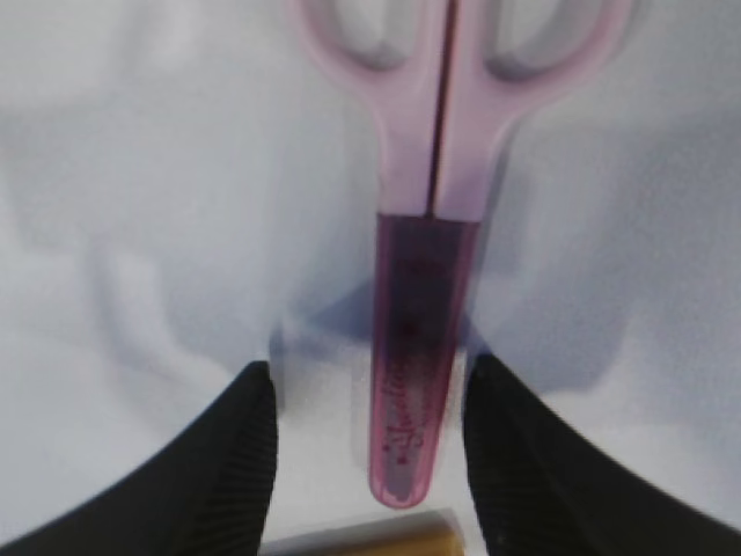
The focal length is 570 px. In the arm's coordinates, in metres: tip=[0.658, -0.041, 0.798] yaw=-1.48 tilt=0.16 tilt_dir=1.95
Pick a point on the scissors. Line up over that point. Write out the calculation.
Scissors: pixel (426, 290)
Spot straight below the gripper: (367, 375)
Offset right in the picture ~ 0.011 m
Offset up in the picture ~ 0.024 m
Picture right, in the arm's axes = (cos(yaw), sin(yaw)) = (cos(-1.48), sin(-1.48)) = (0.091, -0.996)
Picture up, in the arm's axes = (-sin(yaw), cos(yaw)) = (0.996, 0.091)
Move = offset right * picture right + offset up * picture up = 0.011 * (0.091, -0.996) + 0.024 * (0.996, 0.091) = (0.025, -0.009) m
New position = tip + move = (0.658, -0.041) + (0.025, -0.009) = (0.683, -0.050) m
Distance to move = sqrt(0.025**2 + (-0.009)**2) = 0.027 m
Lined up to begin with (within 0.02 m)? 0.027 >= 0.02, so no
